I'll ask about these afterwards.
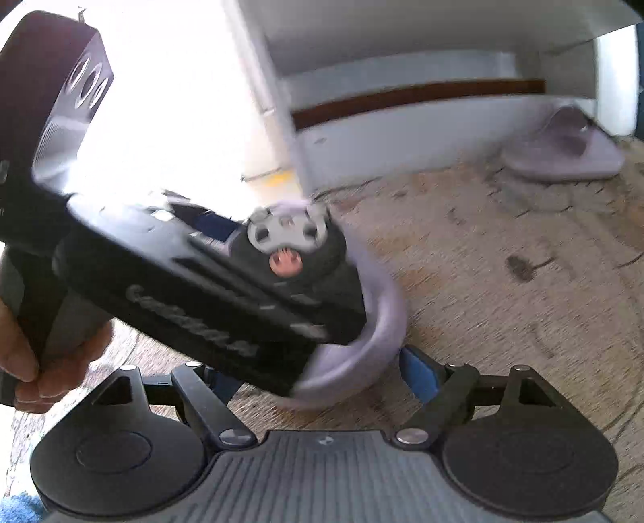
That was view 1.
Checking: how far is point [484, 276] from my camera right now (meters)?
0.200 meters
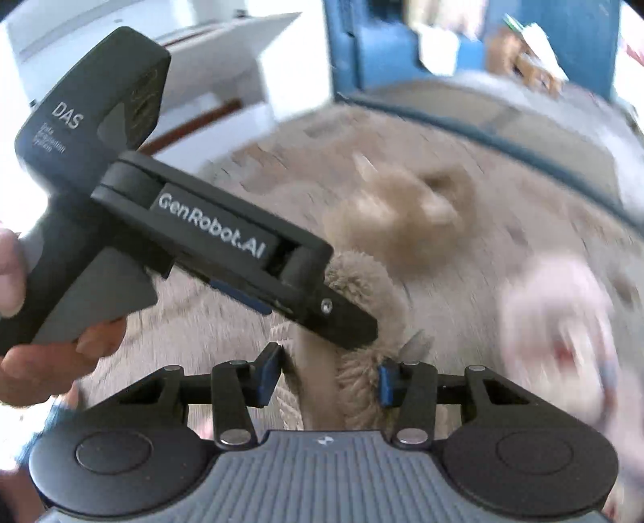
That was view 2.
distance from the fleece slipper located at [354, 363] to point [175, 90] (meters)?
0.603 meters
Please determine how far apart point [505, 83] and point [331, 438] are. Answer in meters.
1.804 meters
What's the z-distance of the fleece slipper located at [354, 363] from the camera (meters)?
0.126 meters
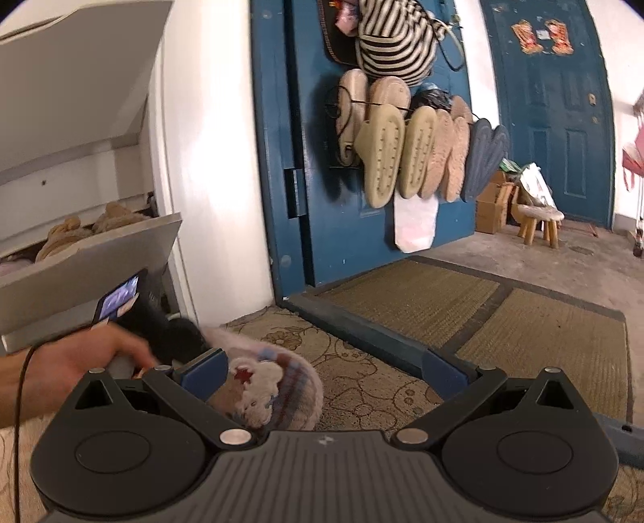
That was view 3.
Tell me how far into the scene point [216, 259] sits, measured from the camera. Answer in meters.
0.608 meters
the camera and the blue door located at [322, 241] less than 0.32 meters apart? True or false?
False
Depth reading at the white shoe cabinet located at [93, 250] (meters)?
0.276 meters
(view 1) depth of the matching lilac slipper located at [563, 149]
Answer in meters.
0.250 meters
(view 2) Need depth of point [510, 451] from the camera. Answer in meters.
0.045 meters
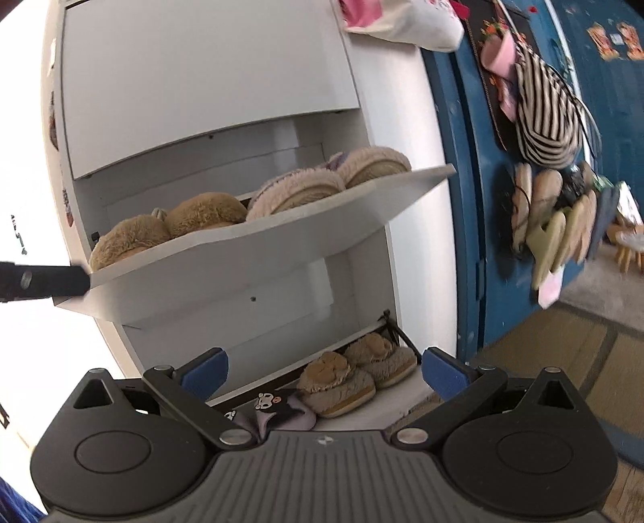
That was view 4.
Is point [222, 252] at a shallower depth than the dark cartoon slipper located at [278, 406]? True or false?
True
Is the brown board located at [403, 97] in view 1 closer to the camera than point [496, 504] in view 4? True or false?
False
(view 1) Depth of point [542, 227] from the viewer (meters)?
0.217 meters
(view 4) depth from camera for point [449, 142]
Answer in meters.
0.578 meters
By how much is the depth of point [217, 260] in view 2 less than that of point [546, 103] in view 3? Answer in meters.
1.468 meters
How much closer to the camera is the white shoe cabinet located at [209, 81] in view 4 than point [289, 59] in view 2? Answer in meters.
0.274 meters
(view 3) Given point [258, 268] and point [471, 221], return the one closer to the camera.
Point [258, 268]
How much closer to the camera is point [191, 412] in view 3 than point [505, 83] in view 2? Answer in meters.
1.073 meters
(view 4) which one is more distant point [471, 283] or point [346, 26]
Point [471, 283]
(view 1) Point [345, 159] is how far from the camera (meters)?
0.300 meters
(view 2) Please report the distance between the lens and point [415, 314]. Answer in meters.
0.305 meters
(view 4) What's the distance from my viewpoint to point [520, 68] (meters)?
0.506 meters
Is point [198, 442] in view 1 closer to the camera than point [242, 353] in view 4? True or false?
True
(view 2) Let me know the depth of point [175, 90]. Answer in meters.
0.455 meters
